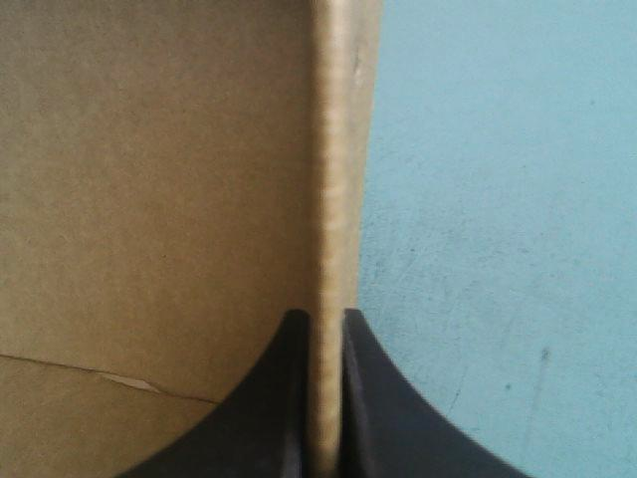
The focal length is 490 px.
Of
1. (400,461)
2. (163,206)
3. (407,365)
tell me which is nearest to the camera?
(400,461)

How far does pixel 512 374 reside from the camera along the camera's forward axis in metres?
0.36

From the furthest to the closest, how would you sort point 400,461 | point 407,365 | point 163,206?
point 407,365 > point 163,206 > point 400,461

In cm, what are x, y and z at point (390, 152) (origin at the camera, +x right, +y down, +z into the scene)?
(6.0, -5.2, 40.1)

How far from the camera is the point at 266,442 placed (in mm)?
67

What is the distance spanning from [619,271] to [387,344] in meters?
0.19

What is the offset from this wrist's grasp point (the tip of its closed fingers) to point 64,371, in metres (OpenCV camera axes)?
(-0.098, 0.027, 0.067)

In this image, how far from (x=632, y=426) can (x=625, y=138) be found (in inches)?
8.68

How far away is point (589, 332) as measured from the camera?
0.37 m

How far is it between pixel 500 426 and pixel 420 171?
195 millimetres

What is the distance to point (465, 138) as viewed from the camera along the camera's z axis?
0.40 metres

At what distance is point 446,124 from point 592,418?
0.795 feet

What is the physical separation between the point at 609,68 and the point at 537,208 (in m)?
0.14

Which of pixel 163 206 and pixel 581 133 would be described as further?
pixel 581 133

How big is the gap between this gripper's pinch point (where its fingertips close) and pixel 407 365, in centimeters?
25.7

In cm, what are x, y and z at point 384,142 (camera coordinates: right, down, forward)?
(5.5, -6.0, 40.2)

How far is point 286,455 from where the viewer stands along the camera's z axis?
64 mm

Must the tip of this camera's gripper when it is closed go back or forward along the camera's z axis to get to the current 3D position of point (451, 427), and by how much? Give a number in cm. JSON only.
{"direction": "back", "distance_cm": 5.1}

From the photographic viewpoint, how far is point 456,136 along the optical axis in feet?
1.32

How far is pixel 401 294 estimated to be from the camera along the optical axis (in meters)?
0.37

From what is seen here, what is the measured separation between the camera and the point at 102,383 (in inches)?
7.44

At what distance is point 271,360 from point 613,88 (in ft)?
1.42

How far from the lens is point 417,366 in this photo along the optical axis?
359mm

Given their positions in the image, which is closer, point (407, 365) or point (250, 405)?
point (250, 405)

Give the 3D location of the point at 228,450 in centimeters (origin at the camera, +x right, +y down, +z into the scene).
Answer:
(-1.2, 3.1, 6.4)

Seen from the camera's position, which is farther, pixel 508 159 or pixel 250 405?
pixel 508 159

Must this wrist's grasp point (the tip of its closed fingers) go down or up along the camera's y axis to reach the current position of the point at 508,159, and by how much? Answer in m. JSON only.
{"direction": "up", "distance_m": 0.077}
